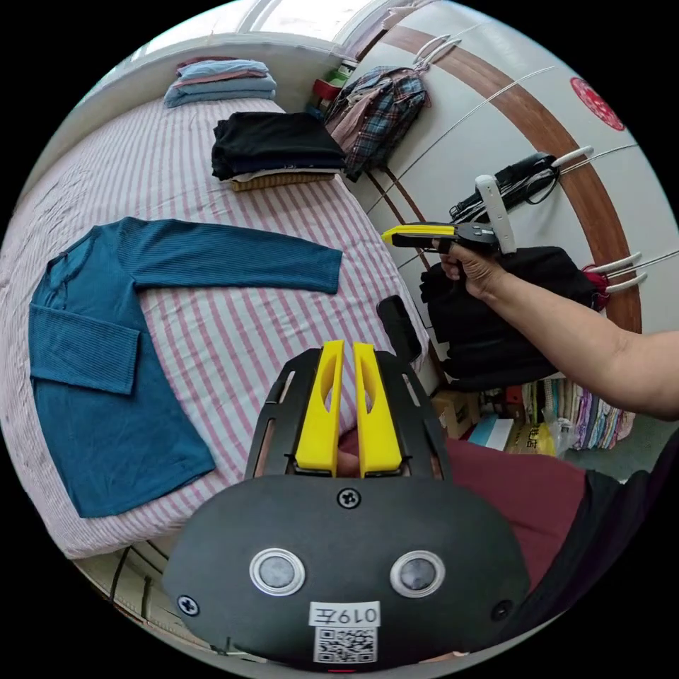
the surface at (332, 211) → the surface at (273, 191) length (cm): 20
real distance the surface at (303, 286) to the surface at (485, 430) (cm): 176
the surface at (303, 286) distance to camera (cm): 48
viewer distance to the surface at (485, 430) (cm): 132
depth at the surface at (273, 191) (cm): 49
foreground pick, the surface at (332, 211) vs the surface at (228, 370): surface at (228, 370)
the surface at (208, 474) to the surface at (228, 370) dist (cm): 24
